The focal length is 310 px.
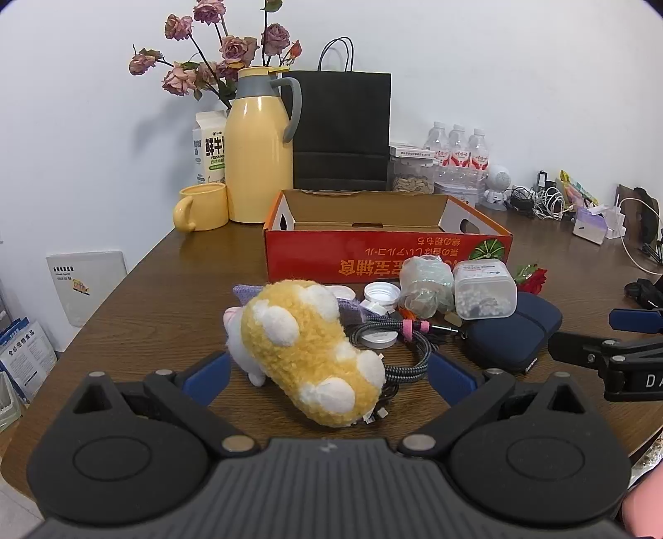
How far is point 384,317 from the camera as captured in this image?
0.288 meters

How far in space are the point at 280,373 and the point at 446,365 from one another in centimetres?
9.3

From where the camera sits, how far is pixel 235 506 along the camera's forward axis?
40 mm

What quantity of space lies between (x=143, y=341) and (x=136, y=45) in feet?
2.847

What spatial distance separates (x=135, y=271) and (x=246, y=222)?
0.792ft

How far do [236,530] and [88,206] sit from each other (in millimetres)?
1103

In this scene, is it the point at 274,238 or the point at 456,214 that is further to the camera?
the point at 456,214

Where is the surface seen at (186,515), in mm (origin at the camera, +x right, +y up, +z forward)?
(-24, -40, 36)

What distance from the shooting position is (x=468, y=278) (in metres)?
0.278

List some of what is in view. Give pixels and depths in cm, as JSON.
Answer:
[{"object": "yellow plush toy", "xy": [309, 353], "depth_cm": 16.8}, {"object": "red box", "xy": [388, 253], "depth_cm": 36.2}]

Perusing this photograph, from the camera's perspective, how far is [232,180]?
1.818 feet

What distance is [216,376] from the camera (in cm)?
11.9

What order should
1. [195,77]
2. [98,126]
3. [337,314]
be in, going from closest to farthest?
[337,314] → [195,77] → [98,126]

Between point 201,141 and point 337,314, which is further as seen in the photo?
point 201,141

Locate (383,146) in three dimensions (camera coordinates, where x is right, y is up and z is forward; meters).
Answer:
(0.124, 0.301, 0.662)

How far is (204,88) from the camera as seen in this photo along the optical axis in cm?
53.8

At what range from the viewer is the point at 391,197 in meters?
0.554

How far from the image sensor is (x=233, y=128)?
1.664ft
